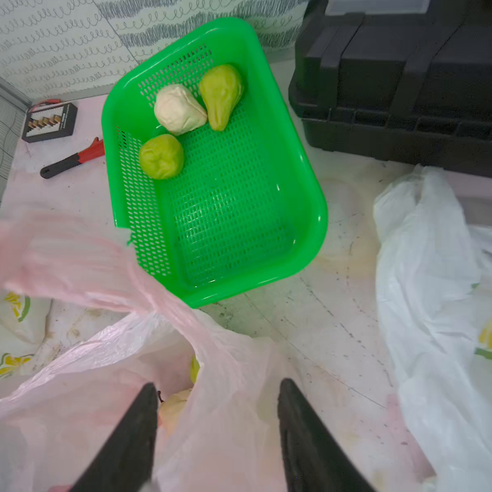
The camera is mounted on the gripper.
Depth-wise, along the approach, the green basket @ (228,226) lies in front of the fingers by 33 cm.
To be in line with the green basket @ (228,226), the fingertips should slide 2 cm to the right.
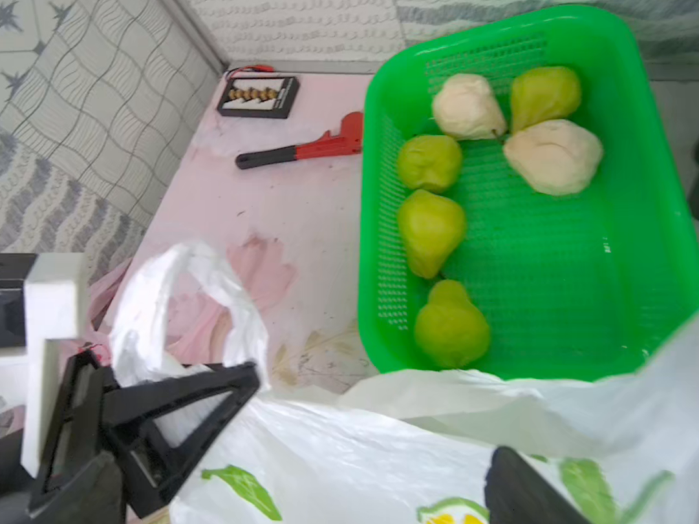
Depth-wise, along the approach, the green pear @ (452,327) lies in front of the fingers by 26 cm.
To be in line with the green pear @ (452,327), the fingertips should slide 14 cm to the right.
